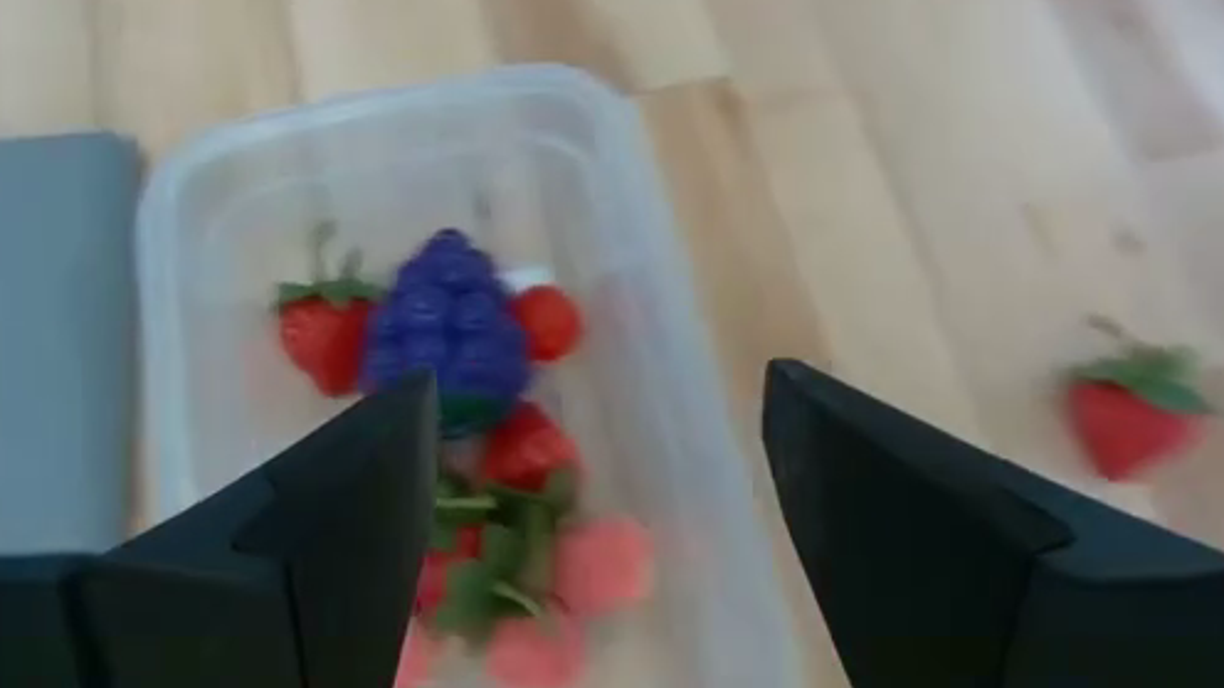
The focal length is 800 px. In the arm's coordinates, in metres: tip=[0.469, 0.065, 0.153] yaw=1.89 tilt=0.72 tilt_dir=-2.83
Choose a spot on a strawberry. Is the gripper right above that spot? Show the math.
Strawberry: pixel (529, 450)
Going straight down, the gripper lands at: (560, 487)
Gap right in the image: about -0.009 m
Gap up in the image: about 0.010 m
Image right, in the arm's axes = (cos(yaw), sin(yaw)) = (cos(1.89), sin(1.89)) = (-0.314, 0.949)
Image up, in the arm's axes = (-sin(yaw), cos(yaw)) = (-0.949, -0.314)
Move = gap right * image right + gap up * image up = -0.009 * (-0.314, 0.949) + 0.010 * (-0.949, -0.314) = (-0.007, -0.012) m
Target = tip + move = (0.469, 0.065) + (-0.007, -0.012) = (0.462, 0.053) m
Length of the move = sqrt((-0.007)^2 + (-0.012)^2) = 0.014 m
Lined up (within 0.02 m)? 0.014 < 0.02, so yes
